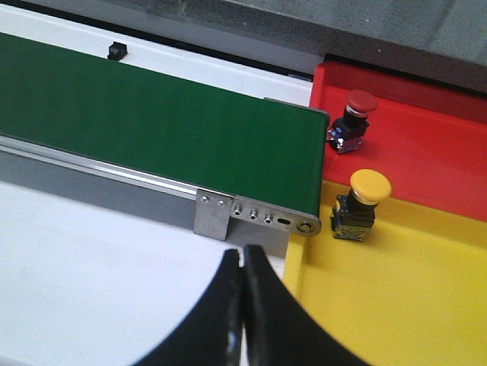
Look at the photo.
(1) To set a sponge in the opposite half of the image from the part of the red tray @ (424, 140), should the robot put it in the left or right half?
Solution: Left
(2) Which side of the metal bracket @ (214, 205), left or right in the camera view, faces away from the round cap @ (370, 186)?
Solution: Left
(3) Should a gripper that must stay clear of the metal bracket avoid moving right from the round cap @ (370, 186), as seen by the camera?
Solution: No
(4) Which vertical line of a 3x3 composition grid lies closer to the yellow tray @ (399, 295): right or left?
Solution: Right
